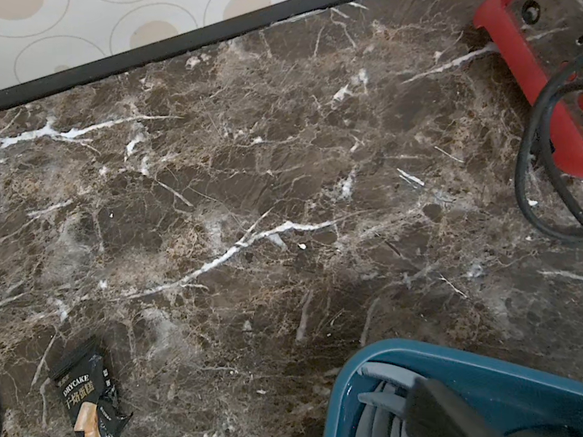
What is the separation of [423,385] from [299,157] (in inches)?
12.59

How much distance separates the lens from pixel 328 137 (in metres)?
0.414

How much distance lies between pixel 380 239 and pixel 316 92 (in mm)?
147

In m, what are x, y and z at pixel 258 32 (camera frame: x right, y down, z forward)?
(-0.036, -0.189, 0.430)

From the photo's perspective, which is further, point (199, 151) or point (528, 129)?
point (199, 151)

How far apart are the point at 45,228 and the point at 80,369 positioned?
0.426 ft

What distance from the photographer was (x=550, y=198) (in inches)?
16.70

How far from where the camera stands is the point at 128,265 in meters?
0.371

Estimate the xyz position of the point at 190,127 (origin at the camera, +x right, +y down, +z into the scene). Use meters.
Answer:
(-0.103, -0.087, 0.402)

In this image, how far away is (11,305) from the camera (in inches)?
13.89

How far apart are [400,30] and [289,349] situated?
318mm

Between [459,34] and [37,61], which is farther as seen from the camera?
[459,34]

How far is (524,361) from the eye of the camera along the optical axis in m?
0.396

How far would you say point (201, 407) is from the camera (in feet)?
1.174

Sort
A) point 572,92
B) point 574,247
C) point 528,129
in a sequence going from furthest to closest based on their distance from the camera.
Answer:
1. point 574,247
2. point 572,92
3. point 528,129

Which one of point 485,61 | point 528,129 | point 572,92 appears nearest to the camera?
point 528,129

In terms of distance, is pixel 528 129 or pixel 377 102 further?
pixel 377 102

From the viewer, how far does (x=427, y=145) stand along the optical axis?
0.422m

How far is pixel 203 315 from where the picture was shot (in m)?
0.371

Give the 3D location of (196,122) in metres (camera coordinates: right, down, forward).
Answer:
(-0.098, -0.092, 0.404)

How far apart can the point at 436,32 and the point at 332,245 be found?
0.237 m

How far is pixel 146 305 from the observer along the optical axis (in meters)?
0.367

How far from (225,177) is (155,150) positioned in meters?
0.076
